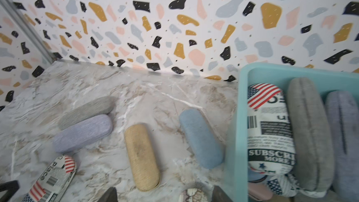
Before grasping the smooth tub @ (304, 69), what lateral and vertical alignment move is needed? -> Right: 23.7 centimetres; up: 4.6 centimetres.
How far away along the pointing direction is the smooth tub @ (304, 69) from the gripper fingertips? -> 18.4 centimetres.
